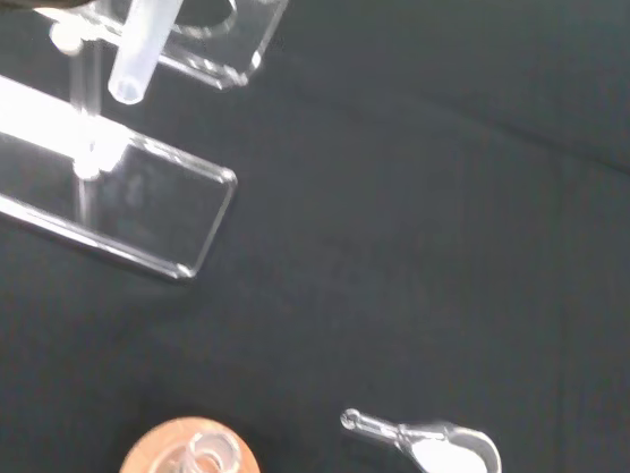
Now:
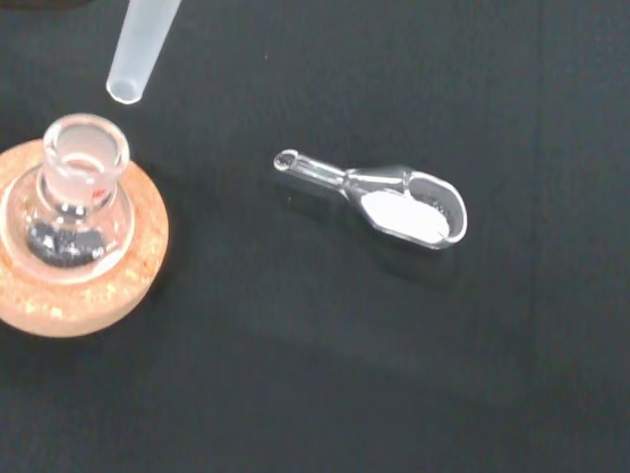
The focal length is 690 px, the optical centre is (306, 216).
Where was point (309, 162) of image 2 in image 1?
[369, 421]
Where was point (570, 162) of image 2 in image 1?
[593, 403]
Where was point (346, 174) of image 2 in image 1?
[398, 429]
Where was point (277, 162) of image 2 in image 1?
[343, 420]
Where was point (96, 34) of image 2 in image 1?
[210, 320]
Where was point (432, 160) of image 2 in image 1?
[471, 407]
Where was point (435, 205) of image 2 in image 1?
[474, 451]
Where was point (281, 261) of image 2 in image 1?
out of view
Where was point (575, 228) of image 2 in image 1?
[599, 465]
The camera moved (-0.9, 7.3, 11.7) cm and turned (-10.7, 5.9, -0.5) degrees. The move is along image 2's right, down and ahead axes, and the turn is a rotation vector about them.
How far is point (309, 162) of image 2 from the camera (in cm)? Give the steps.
In image 1: (369, 421)
Lens distortion: small
With the camera's turn undone = (369, 421) rotated by (10.7, -5.9, 0.5) degrees = (295, 286)
Shift in y = 286 - 162 = 124 px
Pixels from centre = 286 - 216 = 70 px
Depth = (focal length * move down - pixels from centre * move ahead) / shift = (690 * 7.3 - 70 * 11.7) / 124 = (5037 - 819) / 124 = 4218 / 124 = 34.0 cm
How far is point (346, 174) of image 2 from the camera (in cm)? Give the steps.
In image 1: (398, 429)
Lens distortion: small
With the camera's turn undone = (398, 429) rotated by (10.7, -5.9, 0.5) degrees = (323, 293)
Shift in y = 293 - 174 = 119 px
Pixels from centre = 293 - 216 = 77 px
Depth = (focal length * move down - pixels from centre * move ahead) / shift = (690 * 7.3 - 77 * 11.7) / 119 = (5037 - 900.9) / 119 = 4136.1 / 119 = 34.8 cm
